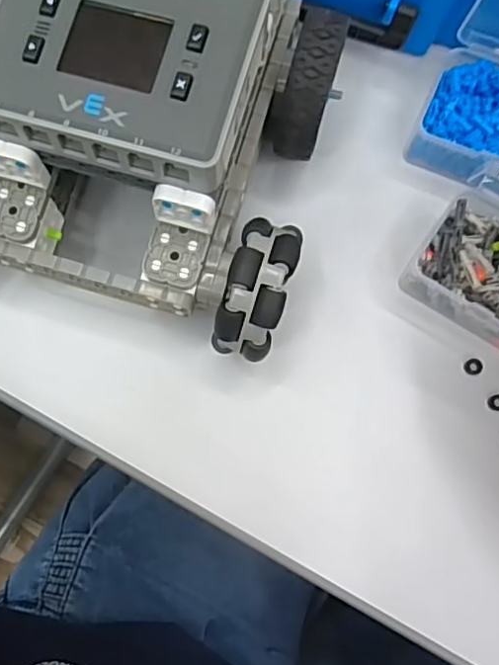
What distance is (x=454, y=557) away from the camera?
29.2 centimetres

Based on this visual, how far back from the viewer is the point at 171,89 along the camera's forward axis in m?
0.222

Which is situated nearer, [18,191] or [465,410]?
[18,191]

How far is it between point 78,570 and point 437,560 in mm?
255

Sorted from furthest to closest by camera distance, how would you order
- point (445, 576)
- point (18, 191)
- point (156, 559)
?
1. point (156, 559)
2. point (445, 576)
3. point (18, 191)

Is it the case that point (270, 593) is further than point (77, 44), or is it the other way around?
point (270, 593)

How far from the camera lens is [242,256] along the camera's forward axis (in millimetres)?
249

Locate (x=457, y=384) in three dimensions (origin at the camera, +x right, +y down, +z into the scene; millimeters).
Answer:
(102, 27, 306)

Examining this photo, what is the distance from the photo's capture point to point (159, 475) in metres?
0.289

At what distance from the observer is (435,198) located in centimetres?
32.2

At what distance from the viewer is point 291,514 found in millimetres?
291

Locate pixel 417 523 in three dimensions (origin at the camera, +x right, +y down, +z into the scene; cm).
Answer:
(8.1, 9.4, 29.4)

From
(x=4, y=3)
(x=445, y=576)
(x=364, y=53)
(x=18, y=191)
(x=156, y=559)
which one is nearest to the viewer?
(x=4, y=3)

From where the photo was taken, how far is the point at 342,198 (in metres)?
0.320

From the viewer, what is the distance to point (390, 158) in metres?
0.327

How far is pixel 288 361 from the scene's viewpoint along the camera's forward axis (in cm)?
30.3

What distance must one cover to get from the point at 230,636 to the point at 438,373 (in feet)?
0.767

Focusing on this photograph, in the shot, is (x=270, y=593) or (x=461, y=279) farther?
(x=270, y=593)

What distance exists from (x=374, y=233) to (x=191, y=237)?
0.106 m

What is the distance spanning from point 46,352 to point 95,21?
155mm

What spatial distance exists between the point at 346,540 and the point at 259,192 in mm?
184

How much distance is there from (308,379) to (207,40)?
159mm

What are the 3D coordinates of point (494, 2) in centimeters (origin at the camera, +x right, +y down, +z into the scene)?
(11.1, -15.1, 30.3)
